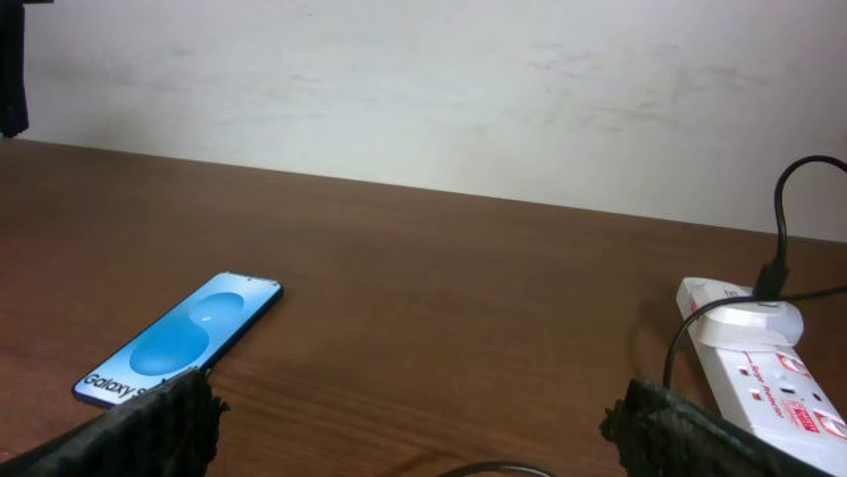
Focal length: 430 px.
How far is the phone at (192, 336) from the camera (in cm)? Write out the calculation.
Actual size ~ 15.6 cm
Edges: (103, 406), (265, 280)
Size in pixels = sqrt((265 - 103)**2 + (406 - 280)**2) = 205 px
Depth = focal length * actual size / size in pixels = 430 * 15.6 / 205 = 32.7 cm
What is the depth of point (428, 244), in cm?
50.2
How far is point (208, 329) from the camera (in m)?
0.350
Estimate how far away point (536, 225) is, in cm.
55.1
